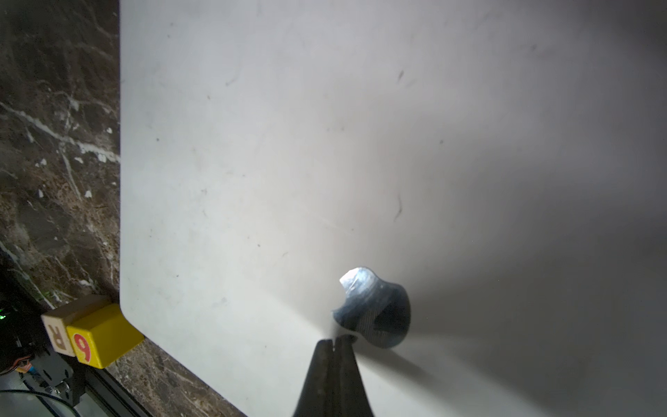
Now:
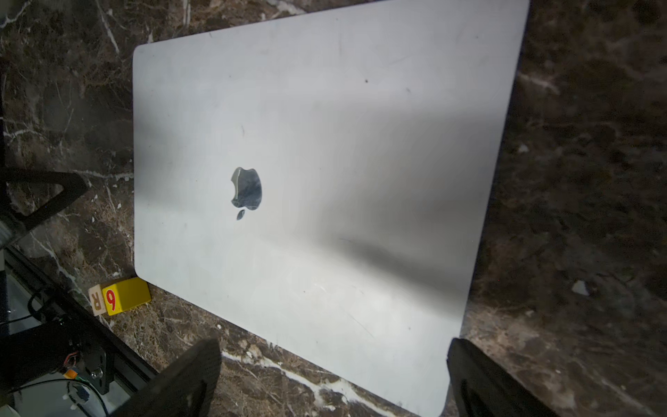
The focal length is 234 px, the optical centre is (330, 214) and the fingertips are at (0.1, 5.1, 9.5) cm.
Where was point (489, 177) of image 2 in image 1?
out of view
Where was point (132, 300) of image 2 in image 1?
[116, 350]
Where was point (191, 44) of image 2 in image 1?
out of view
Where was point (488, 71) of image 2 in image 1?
out of view
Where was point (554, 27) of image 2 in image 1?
out of view
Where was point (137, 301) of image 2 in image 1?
[124, 350]
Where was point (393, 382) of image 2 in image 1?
out of view
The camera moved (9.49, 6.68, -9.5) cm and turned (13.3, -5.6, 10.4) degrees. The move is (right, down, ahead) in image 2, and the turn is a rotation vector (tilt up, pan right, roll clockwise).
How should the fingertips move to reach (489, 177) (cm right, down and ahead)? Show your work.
Match in image 1: out of view, so can't triangulate
Estimated depth ≈ 12.2 cm
Right of the camera = (x − centre x) × depth ÷ focal length = (489 − 330) × 12.2 ÷ 234 = 8.3 cm
Down from the camera = (y − centre y) × depth ÷ focal length = (177 − 214) × 12.2 ÷ 234 = -1.9 cm
From the fingertips = (right, down, depth) − fingertips = (8.3, -1.9, 12.2) − (0.1, 5.1, 9.5) = (8.2, -7.0, 2.7) cm
Between the fingers? no
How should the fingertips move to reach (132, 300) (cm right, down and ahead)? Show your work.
Match in image 1: (116, 350)
Lens distortion: small
With the camera's turn undone = (116, 350) rotated by (-13.3, 5.6, -10.4) degrees = (153, 461)
Shift in y = 461 − 300 = 161 px
Pixels from centre = 461 − 214 = 247 px
Depth = (focal length × move down − pixels from centre × move ahead) ÷ shift = (234 × 6.68 − 247 × (-9.5)) ÷ 161 = (1563.12 − (-2346.5)) ÷ 161 = 3909.62 ÷ 161 = 24.3 cm
Right of the camera ≈ -20.6 cm
Down from the camera ≈ 8.4 cm
From the fingertips = (right, down, depth) − fingertips = (-20.6, 8.4, 24.3) − (0.1, 5.1, 9.5) = (-20.7, 3.3, 14.8) cm
Between the fingers? no
